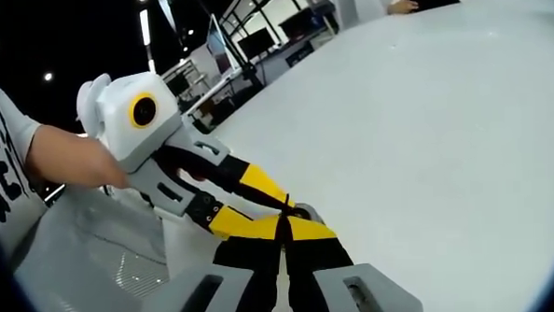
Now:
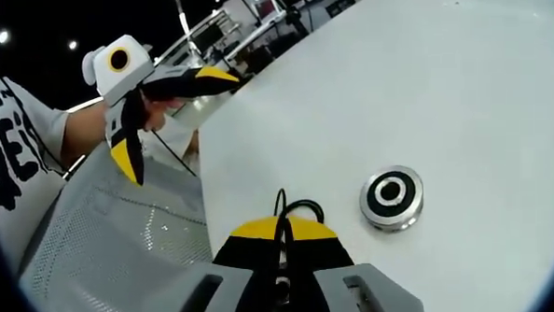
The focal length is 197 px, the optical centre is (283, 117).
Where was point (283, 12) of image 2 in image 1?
[239, 69]
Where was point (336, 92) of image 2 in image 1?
[272, 145]
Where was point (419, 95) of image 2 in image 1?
[338, 142]
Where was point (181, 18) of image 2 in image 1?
[150, 65]
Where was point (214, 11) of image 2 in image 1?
[181, 60]
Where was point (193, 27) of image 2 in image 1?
[161, 75]
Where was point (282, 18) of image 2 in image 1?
[237, 74]
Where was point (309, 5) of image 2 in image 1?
[269, 57]
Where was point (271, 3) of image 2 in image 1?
[228, 60]
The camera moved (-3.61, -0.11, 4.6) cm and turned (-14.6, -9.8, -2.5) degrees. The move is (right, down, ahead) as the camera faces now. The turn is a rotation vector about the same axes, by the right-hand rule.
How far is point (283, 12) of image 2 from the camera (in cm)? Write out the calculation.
Match in image 1: (239, 69)
Lens distortion: too large to triangulate
Depth by eye ≈ 58.7 cm
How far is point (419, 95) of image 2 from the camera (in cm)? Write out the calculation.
Match in image 1: (338, 142)
Lens distortion: too large to triangulate
Depth by eye ≈ 16.5 cm
